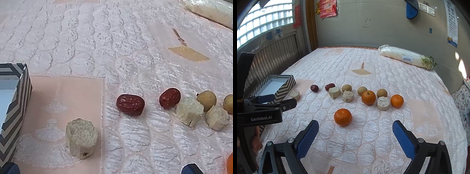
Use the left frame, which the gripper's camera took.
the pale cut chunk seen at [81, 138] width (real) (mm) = 26
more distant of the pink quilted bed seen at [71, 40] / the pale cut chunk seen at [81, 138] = pink quilted bed
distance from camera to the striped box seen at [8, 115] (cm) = 14.0
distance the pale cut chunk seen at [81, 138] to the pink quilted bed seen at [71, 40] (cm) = 17.9
